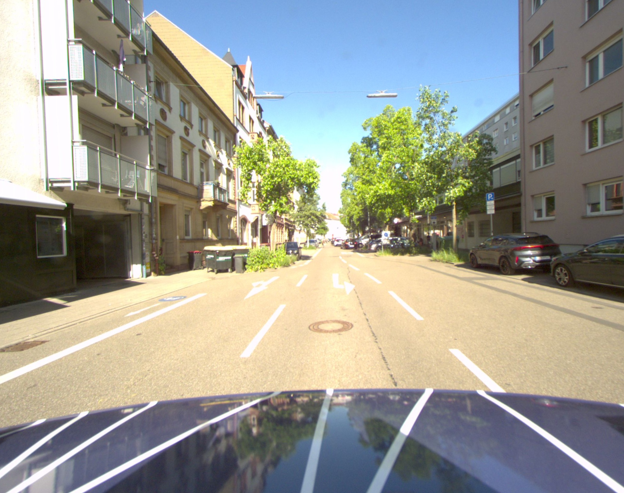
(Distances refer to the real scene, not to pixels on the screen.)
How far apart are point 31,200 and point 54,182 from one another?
1500 millimetres

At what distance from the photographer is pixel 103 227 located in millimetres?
12930

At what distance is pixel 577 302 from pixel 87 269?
17.3m

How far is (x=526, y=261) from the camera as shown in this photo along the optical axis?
10074mm

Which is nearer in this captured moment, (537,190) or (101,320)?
(101,320)

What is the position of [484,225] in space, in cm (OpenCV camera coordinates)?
(1559, -191, 2538)

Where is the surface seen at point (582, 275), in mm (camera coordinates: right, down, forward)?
(7243, 775, 7375)

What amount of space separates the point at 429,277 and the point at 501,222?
58.9 feet

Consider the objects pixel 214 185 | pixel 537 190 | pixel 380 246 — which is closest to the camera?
pixel 537 190

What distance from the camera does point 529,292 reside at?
8145 millimetres

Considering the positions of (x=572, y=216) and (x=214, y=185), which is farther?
(x=214, y=185)

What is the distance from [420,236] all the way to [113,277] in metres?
39.0

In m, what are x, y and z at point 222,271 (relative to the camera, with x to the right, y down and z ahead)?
(-4.75, 1.36, 16.34)

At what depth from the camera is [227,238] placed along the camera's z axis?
2326 centimetres

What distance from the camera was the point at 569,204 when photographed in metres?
12.8

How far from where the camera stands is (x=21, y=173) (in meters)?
8.33

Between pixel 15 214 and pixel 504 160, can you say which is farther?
pixel 504 160

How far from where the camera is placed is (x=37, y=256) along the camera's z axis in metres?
8.85

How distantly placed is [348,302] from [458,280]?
18.4 feet

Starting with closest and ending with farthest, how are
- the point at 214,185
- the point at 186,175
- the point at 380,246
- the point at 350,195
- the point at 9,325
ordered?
the point at 9,325 → the point at 186,175 → the point at 214,185 → the point at 380,246 → the point at 350,195

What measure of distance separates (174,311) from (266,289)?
3.19 meters

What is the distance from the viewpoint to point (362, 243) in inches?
1731

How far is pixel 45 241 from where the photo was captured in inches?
354
